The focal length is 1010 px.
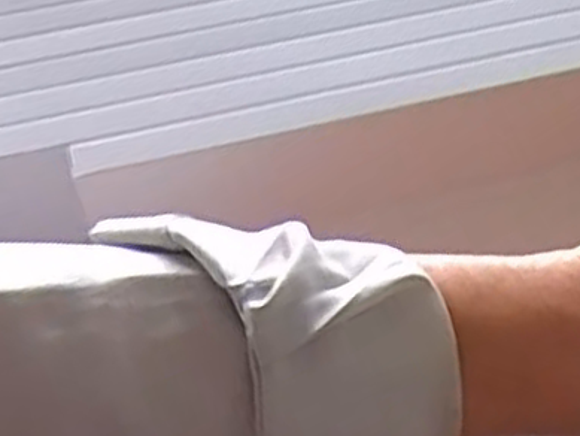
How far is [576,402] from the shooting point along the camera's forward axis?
0.986ft

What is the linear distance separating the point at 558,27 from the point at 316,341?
20.6 centimetres

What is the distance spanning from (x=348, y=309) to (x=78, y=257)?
0.258 ft

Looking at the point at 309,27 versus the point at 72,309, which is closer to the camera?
the point at 72,309

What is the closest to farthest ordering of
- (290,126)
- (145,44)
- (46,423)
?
(46,423)
(290,126)
(145,44)

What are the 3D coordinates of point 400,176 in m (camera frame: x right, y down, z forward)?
(0.045, -0.017, 0.408)

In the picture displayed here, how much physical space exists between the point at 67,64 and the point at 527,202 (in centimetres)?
20.0

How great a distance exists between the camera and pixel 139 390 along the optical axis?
270 millimetres

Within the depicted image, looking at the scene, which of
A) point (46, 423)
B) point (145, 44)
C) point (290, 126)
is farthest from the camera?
point (145, 44)

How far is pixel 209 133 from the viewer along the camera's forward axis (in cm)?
38.5

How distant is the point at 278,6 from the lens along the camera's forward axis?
0.434 meters

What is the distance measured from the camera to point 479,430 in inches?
11.85

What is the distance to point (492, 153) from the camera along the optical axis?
0.407 m

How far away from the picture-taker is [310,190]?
1.333 ft

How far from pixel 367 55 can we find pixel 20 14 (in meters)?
0.153

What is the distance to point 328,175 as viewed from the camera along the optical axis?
0.403 metres

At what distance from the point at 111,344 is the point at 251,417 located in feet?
0.138

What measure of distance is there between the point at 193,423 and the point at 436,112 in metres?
0.172

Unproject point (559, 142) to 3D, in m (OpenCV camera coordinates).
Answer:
(0.113, -0.031, 0.415)

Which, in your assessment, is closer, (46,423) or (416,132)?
(46,423)

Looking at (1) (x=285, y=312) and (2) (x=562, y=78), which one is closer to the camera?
(1) (x=285, y=312)

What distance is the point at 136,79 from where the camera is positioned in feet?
1.343

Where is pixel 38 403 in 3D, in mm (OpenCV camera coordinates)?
(-62, 46, 262)
